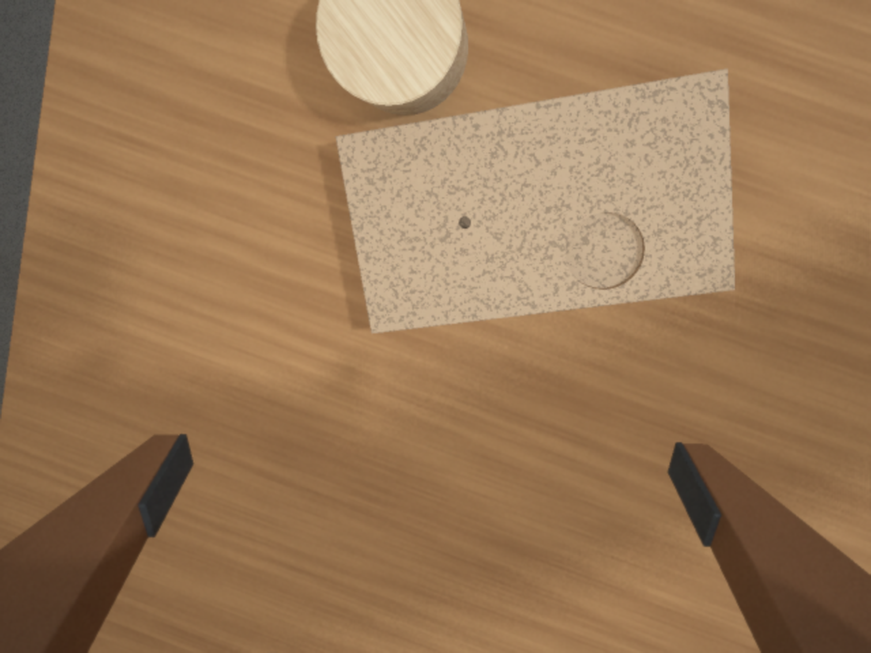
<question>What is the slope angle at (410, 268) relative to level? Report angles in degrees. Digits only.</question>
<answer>0</answer>
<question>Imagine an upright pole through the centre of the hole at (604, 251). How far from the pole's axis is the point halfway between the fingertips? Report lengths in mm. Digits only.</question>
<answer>61</answer>
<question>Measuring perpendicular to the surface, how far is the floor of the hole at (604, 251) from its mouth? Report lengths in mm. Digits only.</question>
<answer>5</answer>
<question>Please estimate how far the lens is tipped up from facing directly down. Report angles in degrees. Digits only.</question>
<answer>16</answer>
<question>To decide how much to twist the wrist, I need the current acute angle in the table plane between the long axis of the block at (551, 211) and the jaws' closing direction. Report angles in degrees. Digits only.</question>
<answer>10</answer>
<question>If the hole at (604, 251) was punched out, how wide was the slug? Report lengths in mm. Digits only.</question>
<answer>34</answer>
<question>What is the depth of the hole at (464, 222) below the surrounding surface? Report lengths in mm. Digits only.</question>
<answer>10</answer>
